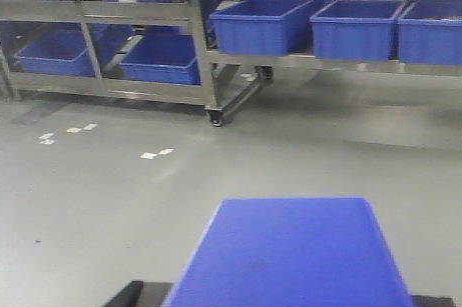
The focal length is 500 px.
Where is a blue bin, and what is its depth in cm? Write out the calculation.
Pixel: (352, 29)
Endpoints: (313, 30), (395, 30)
Apparent size = 395 - 313 = 82 px
Real size ~ 33.2 cm
Depth = focal length * real size / apparent size = 500 * 33.2 / 82 = 202.4 cm
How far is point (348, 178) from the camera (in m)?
2.030
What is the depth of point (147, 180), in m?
2.119
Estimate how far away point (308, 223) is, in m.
0.116
